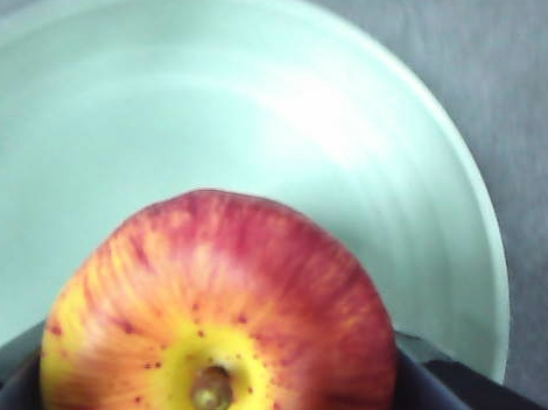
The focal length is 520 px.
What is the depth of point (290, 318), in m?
0.088
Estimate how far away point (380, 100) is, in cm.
16.8
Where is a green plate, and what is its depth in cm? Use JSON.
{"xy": [125, 94], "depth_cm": 20.2}
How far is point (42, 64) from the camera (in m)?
0.210
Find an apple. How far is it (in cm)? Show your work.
Pixel: (222, 327)
Endpoints: (42, 345), (394, 343)
Size in the image = sqrt((394 - 42)**2 + (345 - 343)**2) = 352 px
Real size ~ 6.4 cm
Depth = focal length * real size / size in the image = 520 * 6.4 / 352 = 9.5 cm
